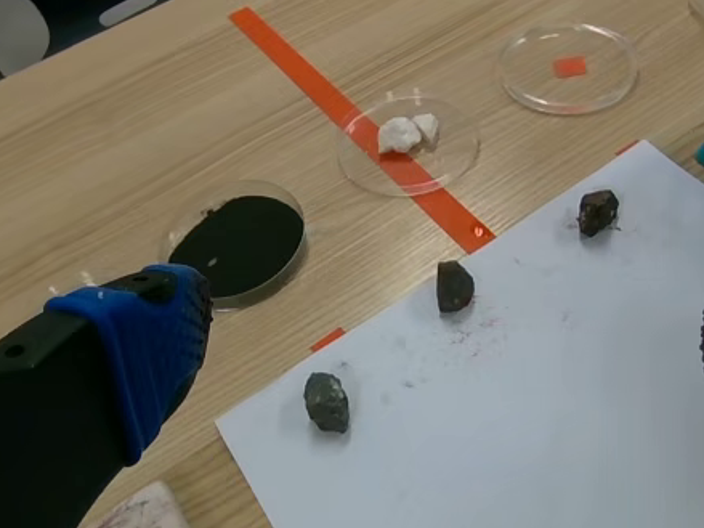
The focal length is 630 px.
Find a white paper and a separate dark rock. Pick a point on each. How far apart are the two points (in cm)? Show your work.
White paper: at (538, 493), depth ≈ 27.5 cm
Separate dark rock: at (324, 393), depth ≈ 29.4 cm
Gap in the image plane ≈ 10.3 cm
Depth gap = 29.4 - 27.5 = 1.9 cm
Distance = √(gap in the image plane² + depth gap²) = √(10.3² + 1.9²) = 10.5 cm
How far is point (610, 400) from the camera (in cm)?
29.5
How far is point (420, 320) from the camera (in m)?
0.332
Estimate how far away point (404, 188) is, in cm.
38.6
